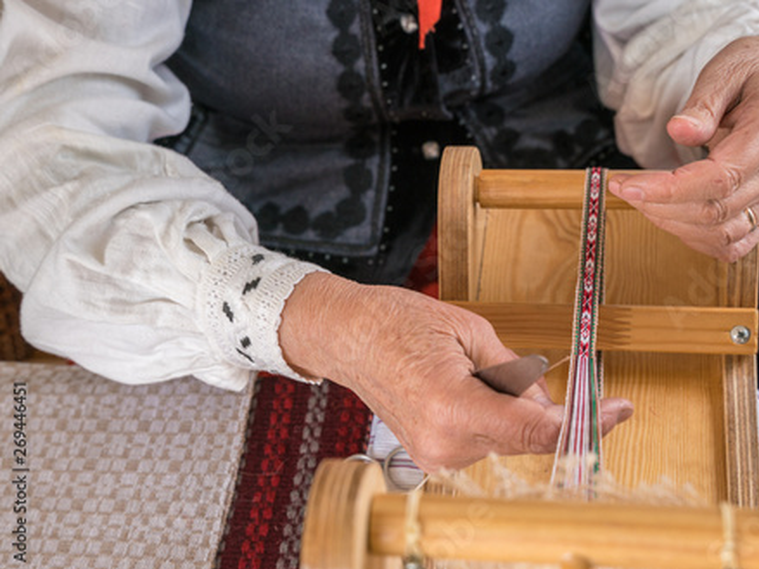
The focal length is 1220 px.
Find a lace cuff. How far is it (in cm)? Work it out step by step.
Location: (249, 306)
Endpoints: (249, 369), (251, 246)
Size in the image = √((251 − 249)² + (369 − 246)²) = 123 px
Actual size ≈ 7.3 cm
Distance = focal length × actual size / size in the image = 1220 × 7.3 / 123 = 72.4 cm
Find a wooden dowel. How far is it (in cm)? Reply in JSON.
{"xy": [580, 533], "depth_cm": 51.5}
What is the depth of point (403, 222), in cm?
94.1
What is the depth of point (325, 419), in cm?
85.7
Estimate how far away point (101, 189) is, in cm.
76.2
